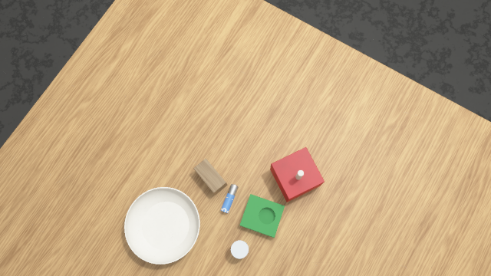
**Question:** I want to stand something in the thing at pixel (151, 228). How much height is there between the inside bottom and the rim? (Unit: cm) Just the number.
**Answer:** 2.7

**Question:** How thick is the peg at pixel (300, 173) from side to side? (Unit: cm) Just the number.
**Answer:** 0.9

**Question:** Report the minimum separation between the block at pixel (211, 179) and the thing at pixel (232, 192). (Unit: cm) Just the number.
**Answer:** 0.6

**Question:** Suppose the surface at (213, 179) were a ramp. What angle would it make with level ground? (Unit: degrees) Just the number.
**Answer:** 0

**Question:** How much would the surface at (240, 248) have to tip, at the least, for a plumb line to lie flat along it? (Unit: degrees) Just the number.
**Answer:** 90

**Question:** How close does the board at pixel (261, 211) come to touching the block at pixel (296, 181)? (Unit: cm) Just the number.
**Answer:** 0.9

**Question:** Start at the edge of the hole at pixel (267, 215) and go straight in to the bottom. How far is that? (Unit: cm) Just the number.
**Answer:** 0.9

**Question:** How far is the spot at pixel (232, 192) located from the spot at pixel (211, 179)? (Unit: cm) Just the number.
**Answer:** 4.4

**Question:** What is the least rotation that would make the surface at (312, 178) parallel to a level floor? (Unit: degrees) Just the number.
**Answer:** 0

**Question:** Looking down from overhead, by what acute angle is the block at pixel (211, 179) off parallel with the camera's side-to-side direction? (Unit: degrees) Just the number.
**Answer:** 50

